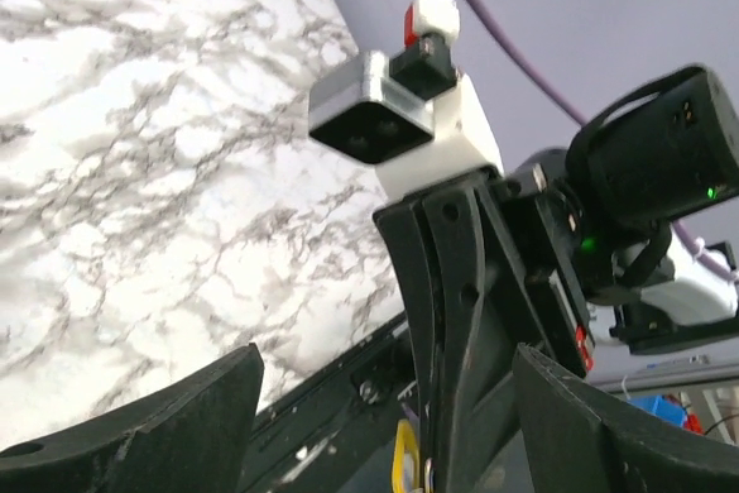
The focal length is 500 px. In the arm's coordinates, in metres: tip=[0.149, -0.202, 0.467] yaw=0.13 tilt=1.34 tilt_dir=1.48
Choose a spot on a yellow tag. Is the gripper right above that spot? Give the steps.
Yellow tag: pixel (406, 454)
Spot straight below the gripper: (72, 447)
Gap right in the image ≈ 0.042 m
Gap up in the image ≈ -0.025 m
Image right, in the arm's axes = (cos(yaw), sin(yaw)) = (cos(0.13), sin(0.13)) = (0.992, 0.130)
Image up, in the arm's axes = (-sin(yaw), cos(yaw)) = (-0.130, 0.992)
Move = gap right * image right + gap up * image up = 0.042 * (0.992, 0.130) + (-0.025) * (-0.130, 0.992) = (0.045, -0.019) m
Goal = tip + move = (0.149, -0.202) + (0.045, -0.019) = (0.194, -0.221) m
Length of the move = sqrt(0.045^2 + (-0.019)^2) = 0.049 m
Lined up (within 0.02 m)? 0.049 >= 0.02, so no
